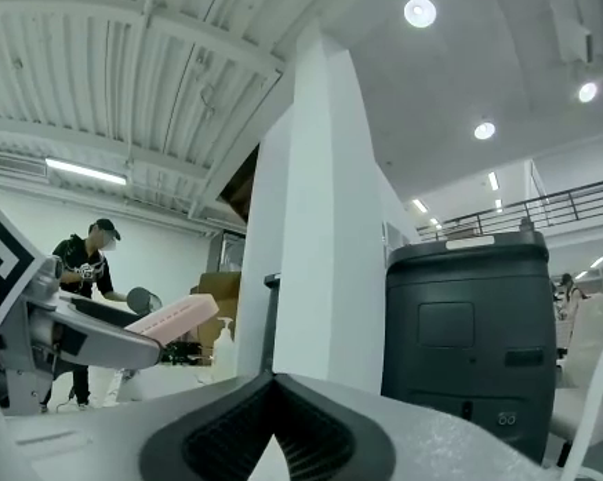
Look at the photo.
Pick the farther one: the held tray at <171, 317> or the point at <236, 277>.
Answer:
The point at <236, 277>
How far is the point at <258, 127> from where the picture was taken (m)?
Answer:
About 1.757 metres
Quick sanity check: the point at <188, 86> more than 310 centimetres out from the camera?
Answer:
Nope
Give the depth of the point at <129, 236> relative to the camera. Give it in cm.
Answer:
About 284.3 centimetres
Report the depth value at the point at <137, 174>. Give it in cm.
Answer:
About 249.7 centimetres
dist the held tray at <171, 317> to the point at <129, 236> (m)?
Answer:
About 3.845 metres
